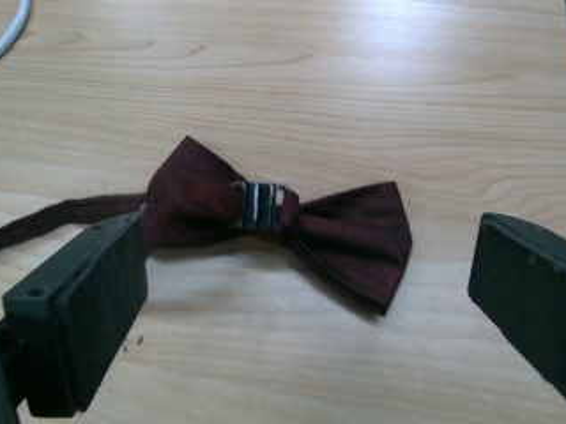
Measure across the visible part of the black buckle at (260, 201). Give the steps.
Real span: about 2.0 cm
Edge pixels: (258, 231), (262, 183)
Apparent span = sqrt((262 - 258)^2 + (231 - 183)^2) = 48 px
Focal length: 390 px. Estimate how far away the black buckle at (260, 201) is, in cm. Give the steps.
Depth = focal length * real span / apparent span = 390 * 2.0 / 48 = 16.2 cm
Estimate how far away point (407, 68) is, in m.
0.220
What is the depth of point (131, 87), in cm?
22.7
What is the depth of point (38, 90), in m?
0.231
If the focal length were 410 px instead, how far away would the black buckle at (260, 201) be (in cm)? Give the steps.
Depth = focal length * real span / apparent span = 410 * 2.0 / 48 = 17.1 cm
